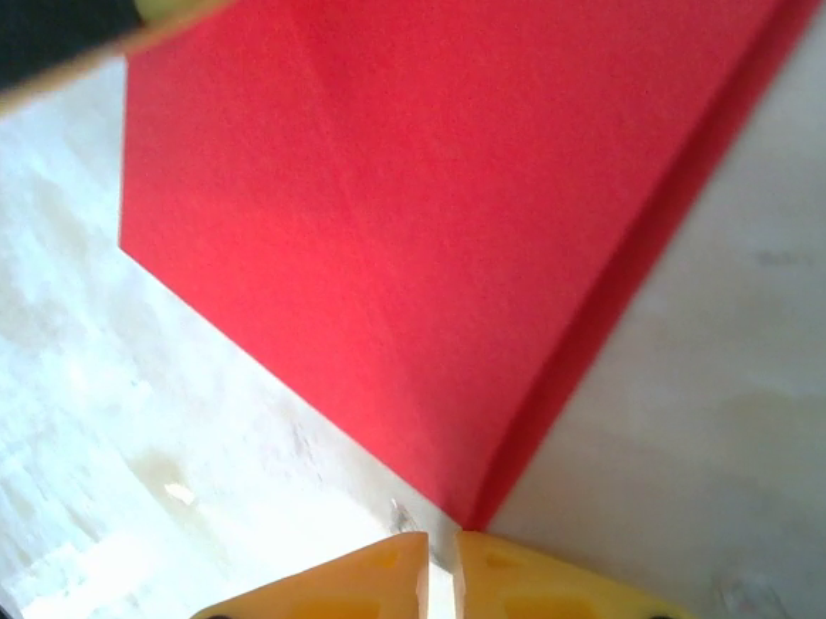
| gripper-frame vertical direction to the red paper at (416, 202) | up |
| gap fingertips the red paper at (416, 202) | 0.058 m |
